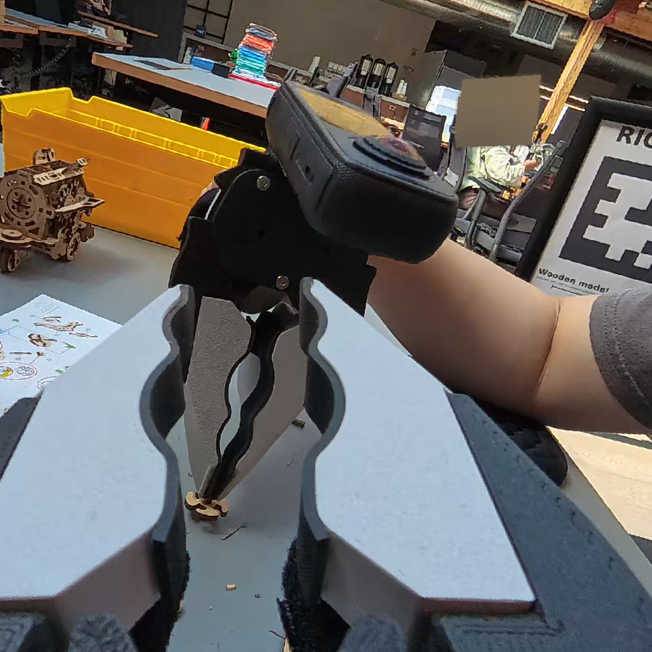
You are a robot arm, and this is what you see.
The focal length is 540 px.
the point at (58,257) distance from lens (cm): 45.8
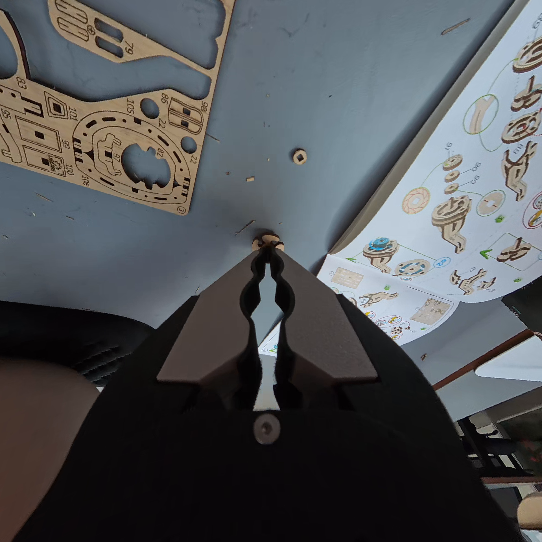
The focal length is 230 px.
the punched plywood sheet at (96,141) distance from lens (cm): 10.9
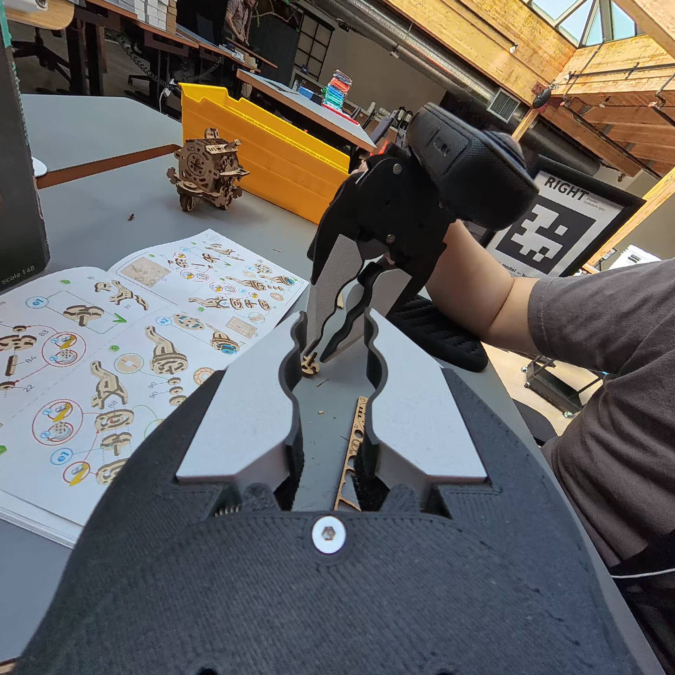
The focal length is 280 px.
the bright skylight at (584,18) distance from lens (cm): 468.7
